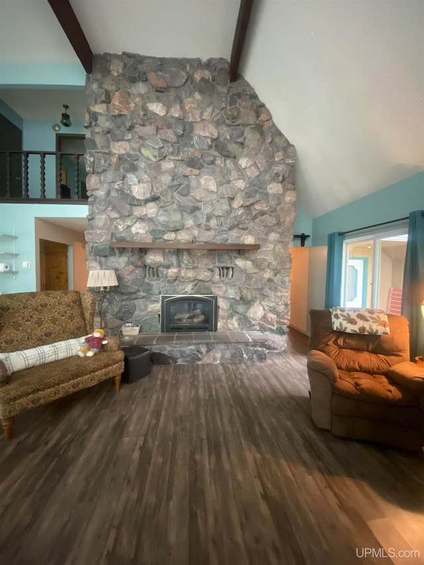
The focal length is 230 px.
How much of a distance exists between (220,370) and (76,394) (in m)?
1.74

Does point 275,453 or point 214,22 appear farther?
point 214,22

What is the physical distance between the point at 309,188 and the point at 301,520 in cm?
435

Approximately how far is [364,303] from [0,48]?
6.71 m

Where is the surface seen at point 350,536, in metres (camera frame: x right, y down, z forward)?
(0.73, 1.34, 1.19)

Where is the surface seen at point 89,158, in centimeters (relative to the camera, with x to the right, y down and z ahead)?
(-182, -184, 335)

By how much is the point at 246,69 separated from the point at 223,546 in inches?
197

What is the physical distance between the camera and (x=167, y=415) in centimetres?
215

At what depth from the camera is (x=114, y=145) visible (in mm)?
3391

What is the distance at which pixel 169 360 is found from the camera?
10.7 ft

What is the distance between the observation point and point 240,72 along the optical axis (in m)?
3.46

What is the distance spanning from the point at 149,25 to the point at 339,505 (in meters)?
5.20

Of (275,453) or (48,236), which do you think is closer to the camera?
(275,453)

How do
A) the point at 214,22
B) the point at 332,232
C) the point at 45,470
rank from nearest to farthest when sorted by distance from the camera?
the point at 45,470 < the point at 214,22 < the point at 332,232

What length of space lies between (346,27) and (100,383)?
4533mm

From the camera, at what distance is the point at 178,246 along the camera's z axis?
333 centimetres

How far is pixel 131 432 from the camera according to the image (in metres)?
1.92

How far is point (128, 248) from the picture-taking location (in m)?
3.50

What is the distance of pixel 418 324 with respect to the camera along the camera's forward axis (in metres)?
2.42

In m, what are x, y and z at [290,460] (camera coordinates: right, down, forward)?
(0.58, 1.31, 1.67)

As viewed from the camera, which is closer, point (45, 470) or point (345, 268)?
point (45, 470)

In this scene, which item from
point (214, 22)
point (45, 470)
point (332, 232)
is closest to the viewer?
point (45, 470)

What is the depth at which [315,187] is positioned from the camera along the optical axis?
3.99 m
